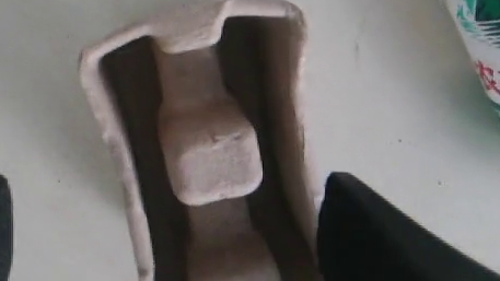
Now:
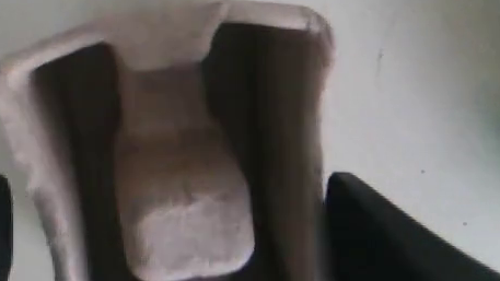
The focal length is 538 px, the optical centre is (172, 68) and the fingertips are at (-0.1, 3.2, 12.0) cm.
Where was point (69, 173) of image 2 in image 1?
[126, 134]
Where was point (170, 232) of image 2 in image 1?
[202, 165]
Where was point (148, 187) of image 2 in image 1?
[184, 134]
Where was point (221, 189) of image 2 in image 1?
[236, 132]
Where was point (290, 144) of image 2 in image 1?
[285, 103]
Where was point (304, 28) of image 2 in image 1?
[284, 15]
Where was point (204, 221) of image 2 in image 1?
[225, 156]
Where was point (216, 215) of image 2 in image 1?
[233, 151]
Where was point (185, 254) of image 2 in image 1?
[214, 180]
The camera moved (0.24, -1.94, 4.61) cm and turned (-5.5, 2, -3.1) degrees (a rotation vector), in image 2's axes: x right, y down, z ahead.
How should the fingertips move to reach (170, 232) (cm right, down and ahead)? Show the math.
Match in image 1: (202, 165)
Lens distortion: small
Corrected for the turn = (202, 165) rotated by (5.5, -2, 3.1) degrees = (179, 113)
Parallax in y = 113 - 232 = -119 px
Pixels from centre = 113 - 68 = 45 px
Depth = (focal length · move down - pixels from centre · move ahead) / parallax = (538 · (-1.94) - 45 · 4.61) / (-119) = (-1043.72 - 207.45) / (-119) = -1251.17 / (-119) = 10.5 cm
Right of the camera = (x - centre x) · depth / focal length = (170 - 172) · 10.5 / 538 = 0.0 cm
Down from the camera = (y - centre y) · depth / focal length = (232 - 68) · 10.5 / 538 = 3.2 cm
Offset = (right, down, depth) - fingertips = (0.0, 3.2, 10.5) - (-0.1, 3.2, 12.0) = (0.1, 0.0, -1.5) cm
Between the fingers? yes
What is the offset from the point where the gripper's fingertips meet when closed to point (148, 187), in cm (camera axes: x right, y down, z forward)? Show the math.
Match in image 1: (184, 134)
Lens distortion: small
Corrected for the turn = (184, 134) rotated by (5.5, -2, 3.1) degrees = (163, 82)
Parallax in y = 82 - 187 = -105 px
Pixels from centre = 82 - 68 = 14 px
Depth = (focal length · move down - pixels from centre · move ahead) / parallax = (538 · (-1.94) - 14 · 4.61) / (-105) = (-1043.72 - 64.54) / (-105) = -1108.26 / (-105) = 10.6 cm
Right of the camera = (x - centre x) · depth / focal length = (148 - 172) · 10.6 / 538 = -0.5 cm
Down from the camera = (y - centre y) · depth / focal length = (187 - 68) · 10.6 / 538 = 2.3 cm
Offset = (right, down, depth) - fingertips = (-0.5, 2.3, 10.6) - (-0.1, 3.2, 12.0) = (-0.4, -0.9, -1.4) cm
Between the fingers? maybe
